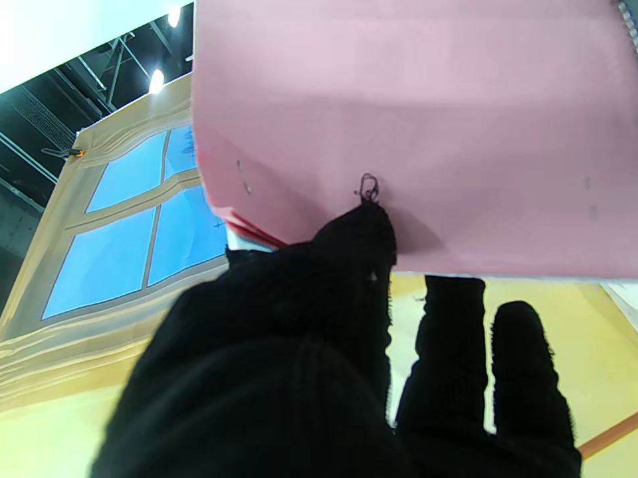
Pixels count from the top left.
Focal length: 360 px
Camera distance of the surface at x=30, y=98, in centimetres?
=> 238.1
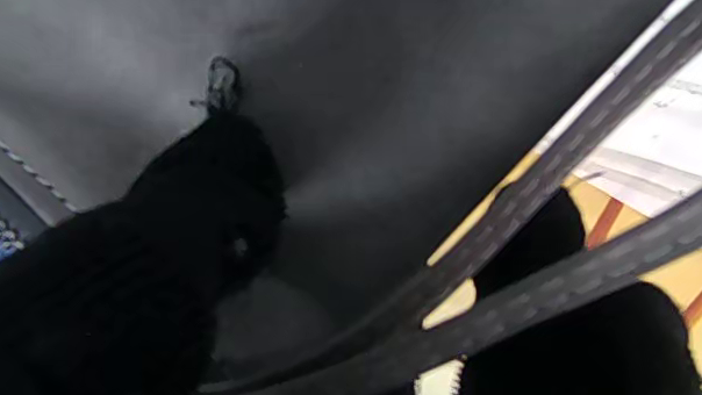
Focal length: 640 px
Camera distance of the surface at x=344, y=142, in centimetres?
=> 12.4
